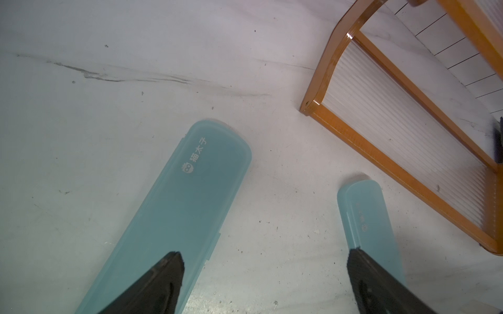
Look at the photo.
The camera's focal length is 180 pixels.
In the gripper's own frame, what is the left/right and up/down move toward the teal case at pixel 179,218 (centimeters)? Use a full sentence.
Aligning the claw with the teal case at pixel 179,218 in the gripper's own frame takes 7.4 cm left and 3.3 cm down.
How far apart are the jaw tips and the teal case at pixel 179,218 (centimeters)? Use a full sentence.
The teal case at pixel 179,218 sits 10.1 cm from the gripper's fingertips.
